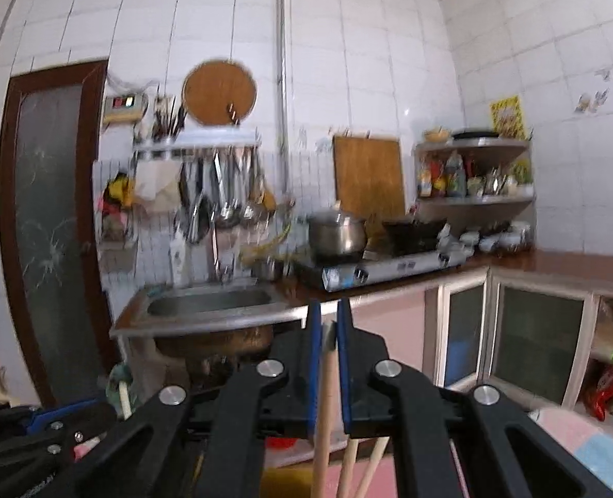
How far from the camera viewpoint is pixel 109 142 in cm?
122.0

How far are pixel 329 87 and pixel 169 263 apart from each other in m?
1.22

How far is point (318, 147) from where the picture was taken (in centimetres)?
157.4

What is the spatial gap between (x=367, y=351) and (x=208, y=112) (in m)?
1.51

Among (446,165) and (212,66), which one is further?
(446,165)

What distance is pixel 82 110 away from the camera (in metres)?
1.15

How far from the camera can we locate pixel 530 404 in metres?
1.07

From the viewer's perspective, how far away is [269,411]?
7.1cm

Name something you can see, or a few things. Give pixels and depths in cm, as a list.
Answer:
- wooden chopstick (323, 442): 10.8 cm

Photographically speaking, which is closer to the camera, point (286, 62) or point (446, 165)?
point (286, 62)

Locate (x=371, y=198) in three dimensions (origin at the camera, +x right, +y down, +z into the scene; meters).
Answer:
(0.351, -0.268, 1.676)

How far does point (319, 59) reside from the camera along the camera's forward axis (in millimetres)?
1531

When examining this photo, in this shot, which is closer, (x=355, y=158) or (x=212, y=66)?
(x=212, y=66)

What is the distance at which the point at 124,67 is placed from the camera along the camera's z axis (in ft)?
3.90

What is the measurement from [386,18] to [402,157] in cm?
99.3

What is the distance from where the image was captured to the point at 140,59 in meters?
1.21

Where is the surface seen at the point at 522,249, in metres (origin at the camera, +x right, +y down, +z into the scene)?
(1.202, 0.025, 1.480)

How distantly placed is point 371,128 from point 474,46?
108.7 centimetres
